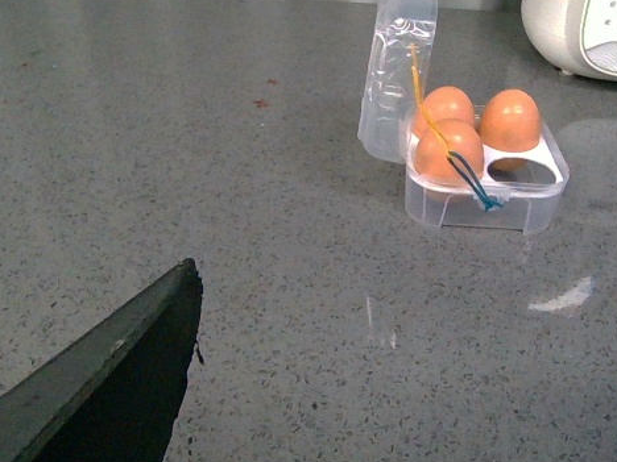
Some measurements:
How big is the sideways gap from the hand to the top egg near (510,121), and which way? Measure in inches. 3.3 to the right
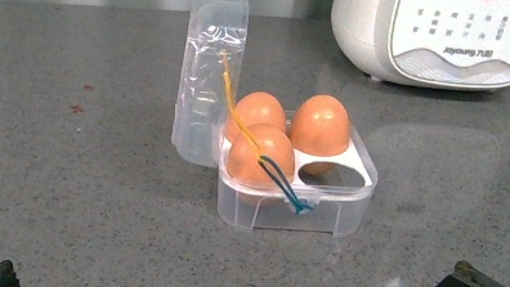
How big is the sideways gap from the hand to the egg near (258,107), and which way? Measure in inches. 1.7 to the right
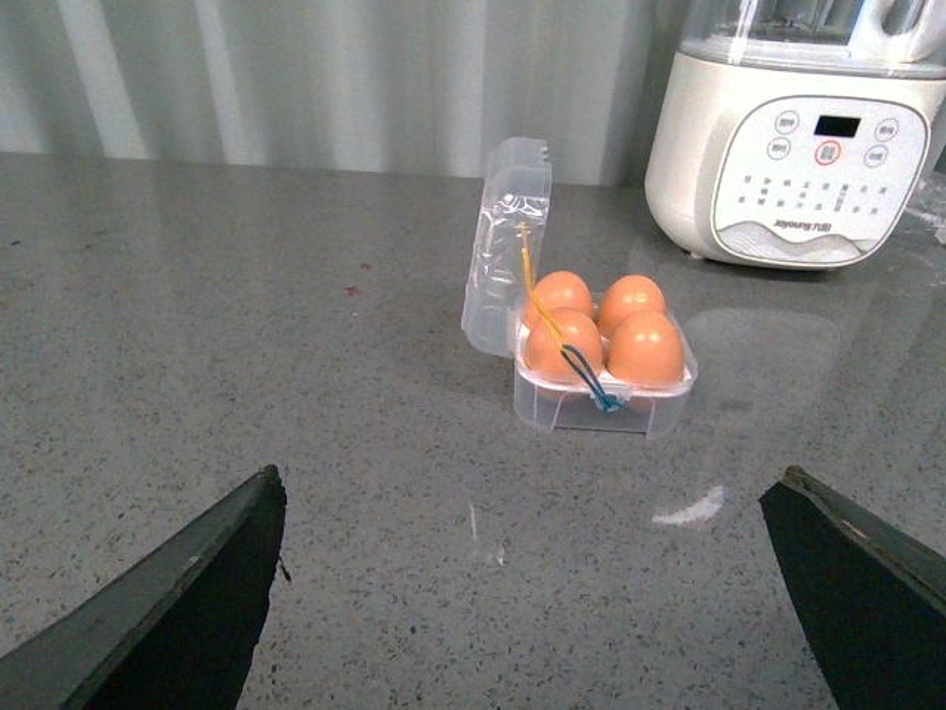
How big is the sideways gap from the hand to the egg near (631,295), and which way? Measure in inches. 3.3 to the right
